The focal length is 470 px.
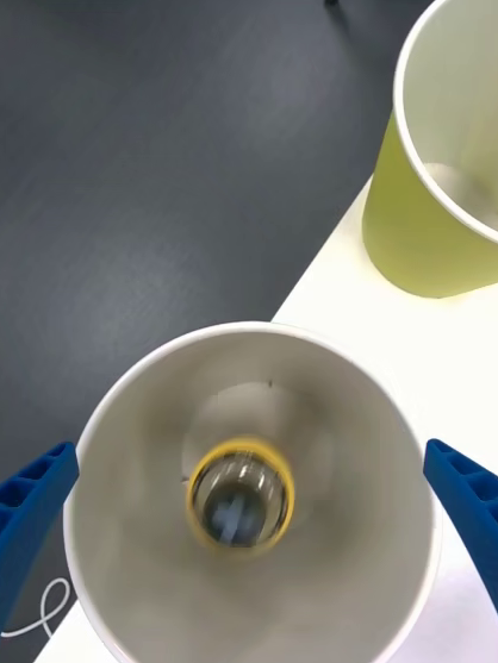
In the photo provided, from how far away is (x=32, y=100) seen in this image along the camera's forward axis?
1.361 m

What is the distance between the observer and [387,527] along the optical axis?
31.0 centimetres

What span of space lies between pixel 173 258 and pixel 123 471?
1010mm

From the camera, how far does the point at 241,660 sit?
0.918 ft

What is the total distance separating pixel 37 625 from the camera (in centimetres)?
116.4

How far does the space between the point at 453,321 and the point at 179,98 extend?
116.8 cm

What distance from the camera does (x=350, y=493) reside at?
41.3 cm

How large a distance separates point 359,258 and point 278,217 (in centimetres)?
82.4

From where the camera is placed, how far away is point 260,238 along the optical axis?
4.239ft

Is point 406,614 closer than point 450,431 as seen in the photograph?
Yes

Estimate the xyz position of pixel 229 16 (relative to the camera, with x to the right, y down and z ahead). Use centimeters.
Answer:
(-6.0, -95.8, 138.8)

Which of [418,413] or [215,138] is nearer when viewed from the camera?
[418,413]

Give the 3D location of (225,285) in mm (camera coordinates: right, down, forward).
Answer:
(-63, -127, 1276)

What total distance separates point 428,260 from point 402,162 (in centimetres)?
10.2

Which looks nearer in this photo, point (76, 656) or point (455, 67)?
point (455, 67)

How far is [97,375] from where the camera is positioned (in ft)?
4.087

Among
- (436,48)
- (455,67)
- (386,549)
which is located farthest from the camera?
(455,67)

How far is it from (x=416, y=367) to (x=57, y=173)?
1210 mm

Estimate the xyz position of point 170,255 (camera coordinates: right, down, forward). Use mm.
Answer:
(-215, -210, 1288)

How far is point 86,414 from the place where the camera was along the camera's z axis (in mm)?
1232

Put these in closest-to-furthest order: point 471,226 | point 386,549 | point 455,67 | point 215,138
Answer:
point 471,226 < point 386,549 < point 455,67 < point 215,138

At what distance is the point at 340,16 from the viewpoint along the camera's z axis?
4.538 feet

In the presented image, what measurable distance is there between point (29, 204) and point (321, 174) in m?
0.831
